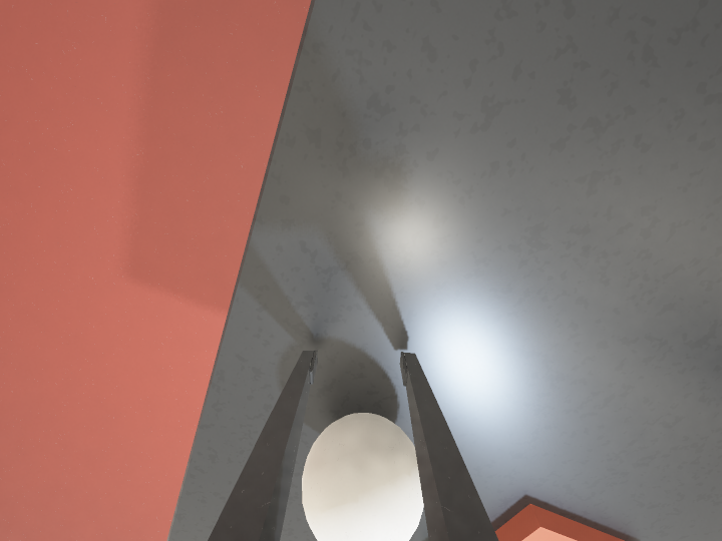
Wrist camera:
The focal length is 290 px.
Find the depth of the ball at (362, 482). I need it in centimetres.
Roughly 13.5 centimetres from the viewpoint.
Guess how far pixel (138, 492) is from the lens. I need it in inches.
That's 57.9 inches.
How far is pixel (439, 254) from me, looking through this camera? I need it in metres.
Somewhere near 0.146 metres.
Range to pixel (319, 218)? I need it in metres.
About 0.141 metres.
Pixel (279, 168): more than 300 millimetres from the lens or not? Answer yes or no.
No.
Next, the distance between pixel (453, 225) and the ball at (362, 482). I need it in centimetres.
12.6 centimetres
